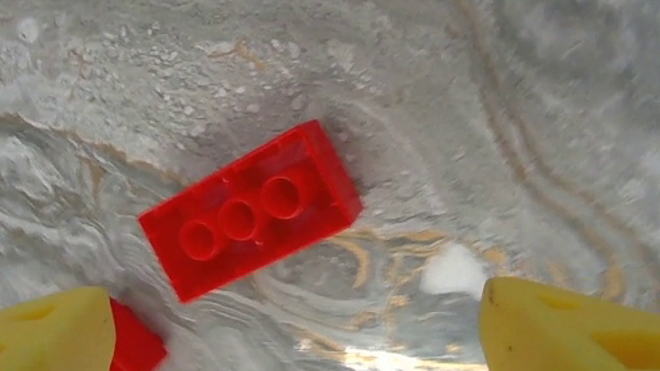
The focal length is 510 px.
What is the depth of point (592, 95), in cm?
13.8
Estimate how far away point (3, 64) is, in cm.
20.5
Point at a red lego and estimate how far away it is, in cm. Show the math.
Position in the image: (286, 197)
Endpoints: (227, 166), (276, 260)
Size in pixels = sqrt((276 - 227)^2 + (260 - 166)^2) = 106 px
Actual size ≈ 3.1 cm
Depth = focal length * actual size / size in pixels = 510 * 3.1 / 106 = 14.9 cm
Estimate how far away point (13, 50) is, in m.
0.20
